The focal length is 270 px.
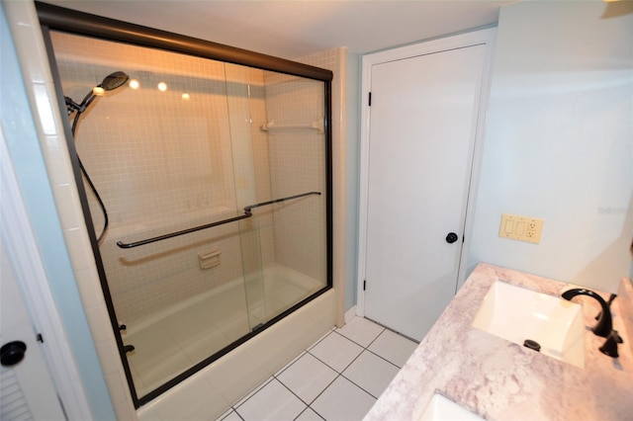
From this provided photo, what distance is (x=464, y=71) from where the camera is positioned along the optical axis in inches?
62.7

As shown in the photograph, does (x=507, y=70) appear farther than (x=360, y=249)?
No

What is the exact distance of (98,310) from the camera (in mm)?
1098

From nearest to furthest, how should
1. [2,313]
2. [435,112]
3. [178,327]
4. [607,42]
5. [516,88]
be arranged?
1. [2,313]
2. [607,42]
3. [516,88]
4. [435,112]
5. [178,327]

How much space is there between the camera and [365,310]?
246cm

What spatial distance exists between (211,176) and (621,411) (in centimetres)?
251

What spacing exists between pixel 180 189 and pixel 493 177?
217 centimetres

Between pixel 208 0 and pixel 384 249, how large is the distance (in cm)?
188

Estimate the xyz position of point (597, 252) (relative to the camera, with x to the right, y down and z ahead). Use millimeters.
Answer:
(1251, 187, 1209)

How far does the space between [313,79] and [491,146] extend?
1.22m

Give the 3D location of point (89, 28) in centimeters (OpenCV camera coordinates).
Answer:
(-81, -65, 97)

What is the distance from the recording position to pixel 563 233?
1.28 m

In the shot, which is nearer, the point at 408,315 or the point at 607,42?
the point at 607,42

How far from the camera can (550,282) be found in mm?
1312

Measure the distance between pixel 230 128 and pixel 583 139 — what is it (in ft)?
7.34

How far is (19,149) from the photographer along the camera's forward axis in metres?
0.90

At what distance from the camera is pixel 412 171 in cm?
190

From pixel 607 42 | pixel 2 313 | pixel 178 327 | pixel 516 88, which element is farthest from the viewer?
pixel 178 327

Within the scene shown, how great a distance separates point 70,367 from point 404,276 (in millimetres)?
1956

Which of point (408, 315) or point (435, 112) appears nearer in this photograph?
point (435, 112)

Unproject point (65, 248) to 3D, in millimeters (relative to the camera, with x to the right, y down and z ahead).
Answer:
(-933, 142, 1012)

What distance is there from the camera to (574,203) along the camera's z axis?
48.4 inches

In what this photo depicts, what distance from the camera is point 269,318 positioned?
6.44ft
